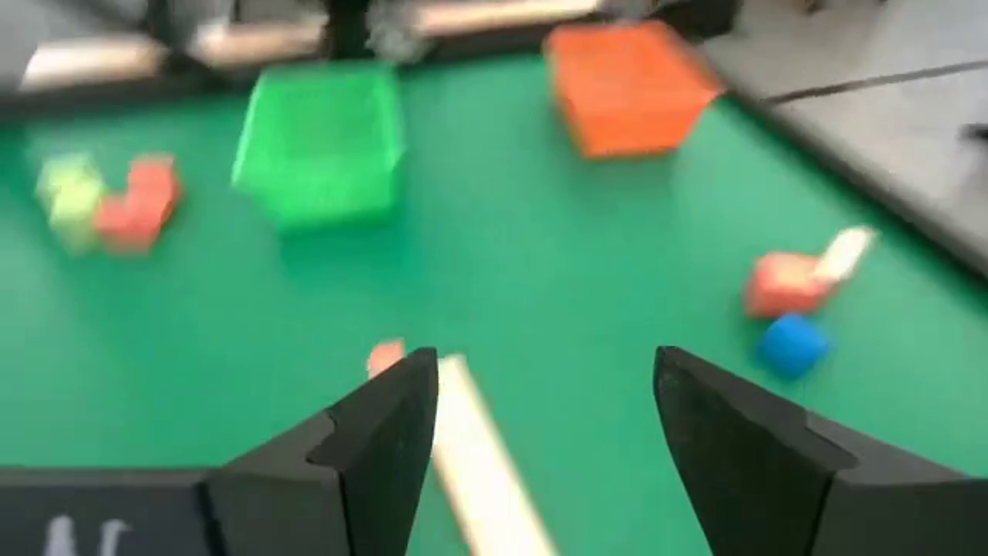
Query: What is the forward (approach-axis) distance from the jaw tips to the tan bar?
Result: That'd be 10.1 cm.
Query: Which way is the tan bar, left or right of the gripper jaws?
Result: Left!
